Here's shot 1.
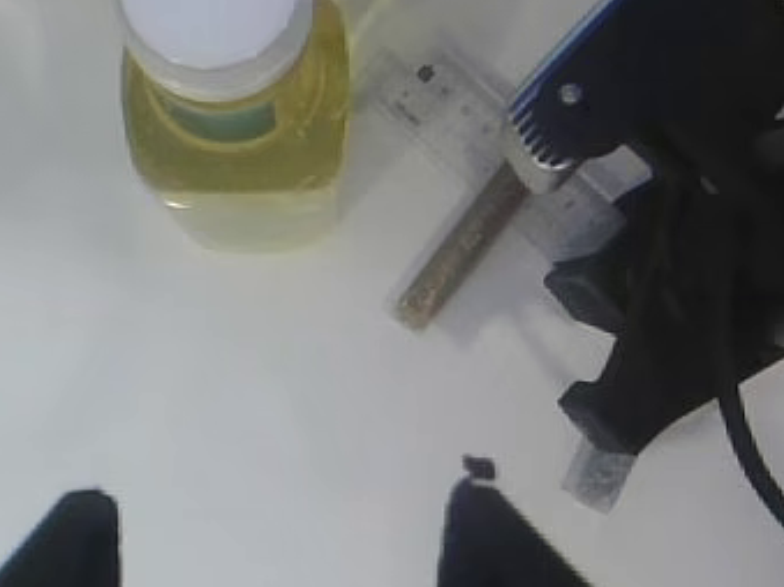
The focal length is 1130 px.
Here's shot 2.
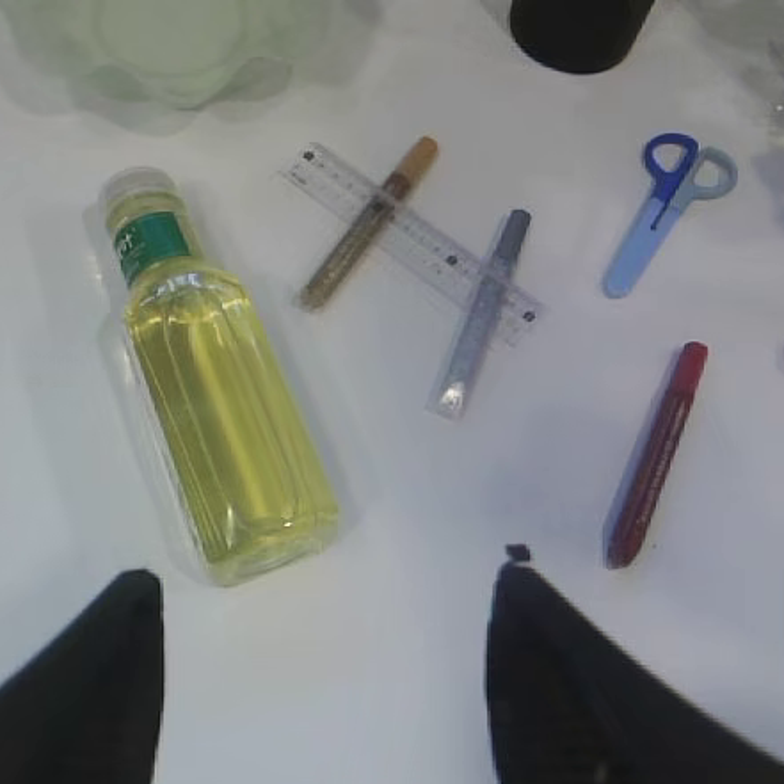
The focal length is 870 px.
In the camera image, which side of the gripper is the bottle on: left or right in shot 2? left
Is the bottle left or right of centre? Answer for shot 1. left
